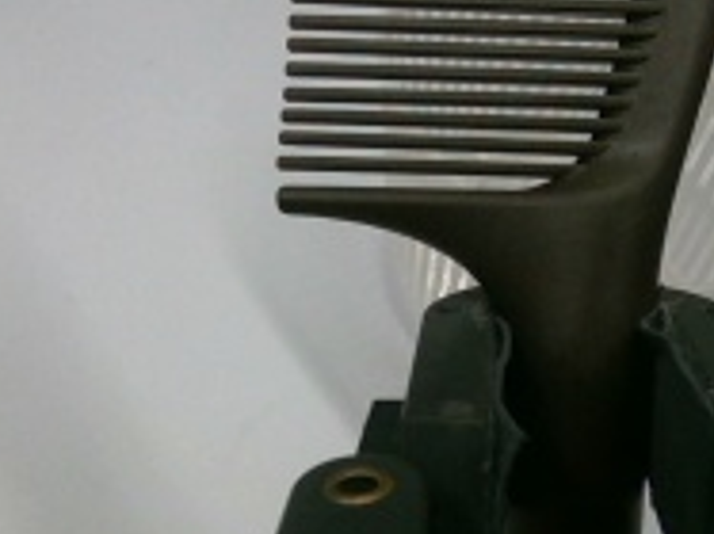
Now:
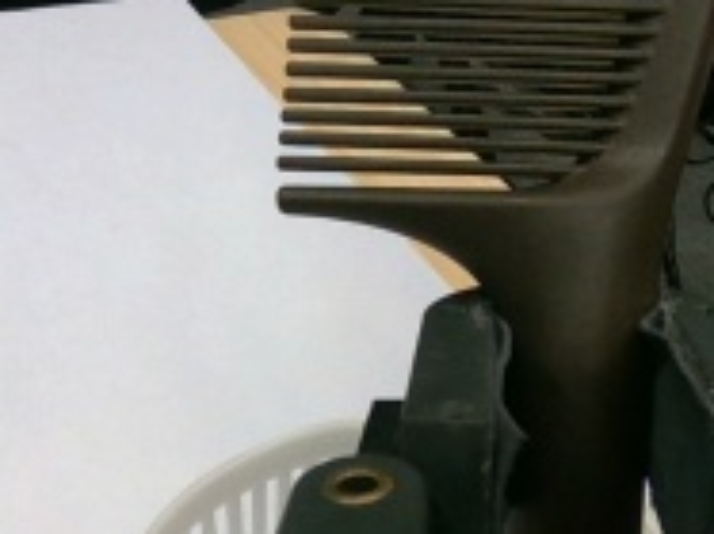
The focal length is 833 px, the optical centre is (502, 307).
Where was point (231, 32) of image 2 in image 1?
out of view
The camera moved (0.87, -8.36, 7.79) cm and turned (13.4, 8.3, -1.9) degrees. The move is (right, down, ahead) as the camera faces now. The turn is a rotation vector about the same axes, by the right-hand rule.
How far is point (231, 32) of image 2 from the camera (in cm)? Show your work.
In image 1: out of view, so can't triangulate
Estimated depth ≈ 47.9 cm
